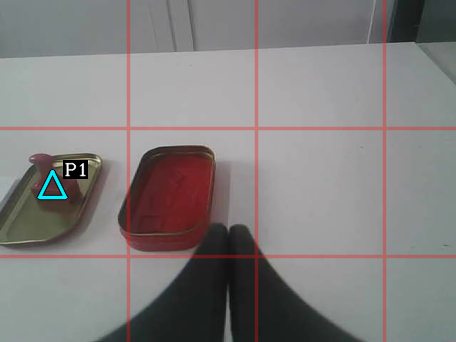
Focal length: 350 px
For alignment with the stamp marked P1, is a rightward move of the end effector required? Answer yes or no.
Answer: No
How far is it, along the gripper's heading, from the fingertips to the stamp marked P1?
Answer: About 249 millimeters
